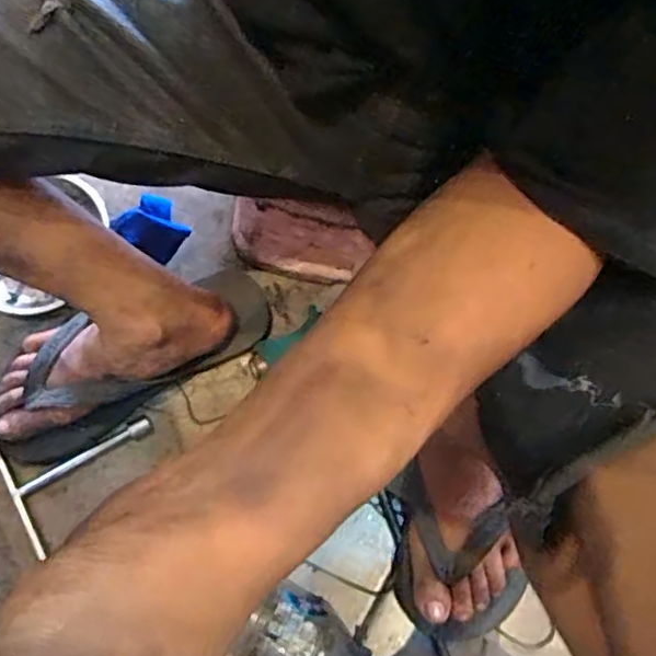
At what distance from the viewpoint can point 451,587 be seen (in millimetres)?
574

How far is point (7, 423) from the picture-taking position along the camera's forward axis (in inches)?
23.63

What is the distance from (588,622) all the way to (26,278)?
419 millimetres

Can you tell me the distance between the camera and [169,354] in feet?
1.917

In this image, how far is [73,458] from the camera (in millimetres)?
621

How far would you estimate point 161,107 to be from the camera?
393mm

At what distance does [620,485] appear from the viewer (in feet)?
0.923

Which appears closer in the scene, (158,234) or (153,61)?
(153,61)

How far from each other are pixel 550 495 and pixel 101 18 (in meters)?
0.340

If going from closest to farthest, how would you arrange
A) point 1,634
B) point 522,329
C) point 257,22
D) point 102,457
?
point 1,634 < point 522,329 < point 257,22 < point 102,457

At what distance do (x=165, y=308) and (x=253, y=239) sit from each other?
12.1 centimetres

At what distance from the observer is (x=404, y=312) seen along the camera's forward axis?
25.5cm

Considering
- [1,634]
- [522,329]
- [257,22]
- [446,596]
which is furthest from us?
[446,596]

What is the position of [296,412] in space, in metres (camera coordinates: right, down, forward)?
(-0.011, 0.028, 0.221)

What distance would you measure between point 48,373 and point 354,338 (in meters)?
0.443

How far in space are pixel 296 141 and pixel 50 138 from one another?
0.485 feet

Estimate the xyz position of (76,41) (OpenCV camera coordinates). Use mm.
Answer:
(-141, -160, 358)

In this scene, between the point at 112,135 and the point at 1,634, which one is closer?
the point at 1,634

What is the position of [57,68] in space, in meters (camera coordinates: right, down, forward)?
(-0.152, -0.146, 0.360)

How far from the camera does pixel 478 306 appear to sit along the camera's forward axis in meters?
0.259

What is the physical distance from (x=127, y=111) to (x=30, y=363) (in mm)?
325

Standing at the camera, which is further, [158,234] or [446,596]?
[158,234]

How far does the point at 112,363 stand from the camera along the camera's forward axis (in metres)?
0.574
